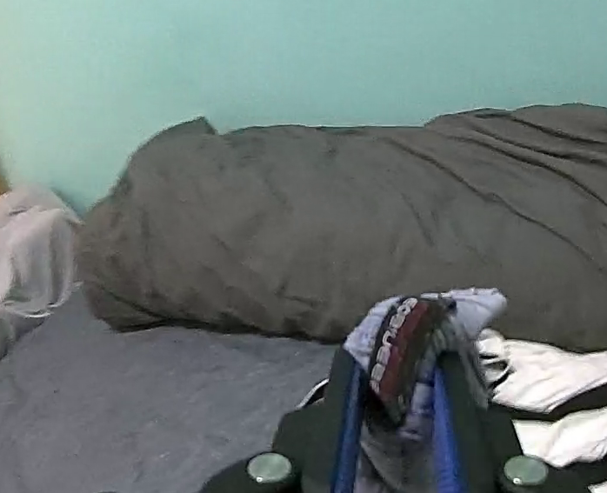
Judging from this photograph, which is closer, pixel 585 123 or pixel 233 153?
pixel 585 123

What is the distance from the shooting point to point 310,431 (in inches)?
3.61

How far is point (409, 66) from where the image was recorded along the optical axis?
28.53 inches

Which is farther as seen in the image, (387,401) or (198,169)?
(198,169)

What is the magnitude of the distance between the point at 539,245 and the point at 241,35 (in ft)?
1.974

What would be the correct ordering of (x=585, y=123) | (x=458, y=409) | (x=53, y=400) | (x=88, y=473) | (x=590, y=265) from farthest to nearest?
(x=53, y=400) > (x=88, y=473) > (x=585, y=123) > (x=590, y=265) > (x=458, y=409)

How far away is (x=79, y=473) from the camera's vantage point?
1.979 ft

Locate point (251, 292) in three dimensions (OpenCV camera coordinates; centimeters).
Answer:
(-6.4, 5.6, 65.6)

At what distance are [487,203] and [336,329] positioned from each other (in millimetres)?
219

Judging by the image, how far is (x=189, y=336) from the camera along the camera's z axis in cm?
78.2

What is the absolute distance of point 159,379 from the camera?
71.5cm

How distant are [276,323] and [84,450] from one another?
12.52 inches

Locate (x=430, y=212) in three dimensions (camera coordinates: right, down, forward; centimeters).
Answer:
(13.9, -3.7, 57.7)

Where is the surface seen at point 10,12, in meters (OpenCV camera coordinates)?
(-0.780, -0.578, 1.136)

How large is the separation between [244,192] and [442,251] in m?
0.294

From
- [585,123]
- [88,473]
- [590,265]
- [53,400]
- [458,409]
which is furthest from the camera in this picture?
[53,400]

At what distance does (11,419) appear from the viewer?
751 mm

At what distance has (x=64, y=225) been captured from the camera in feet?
3.687

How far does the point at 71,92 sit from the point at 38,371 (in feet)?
2.107

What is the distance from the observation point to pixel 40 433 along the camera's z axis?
69.9 centimetres

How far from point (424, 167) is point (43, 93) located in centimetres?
103.8

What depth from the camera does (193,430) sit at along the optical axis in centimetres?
60.7

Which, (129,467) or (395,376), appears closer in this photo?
(395,376)
